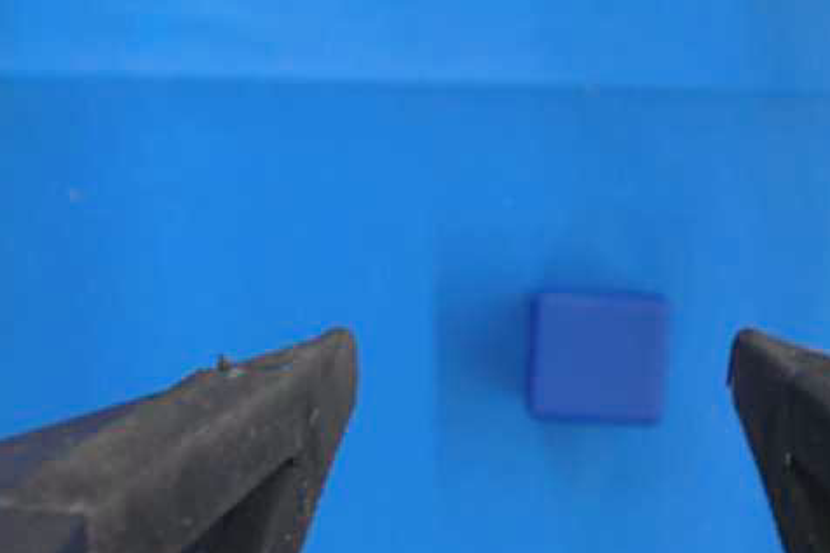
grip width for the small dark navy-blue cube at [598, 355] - 4.1 cm
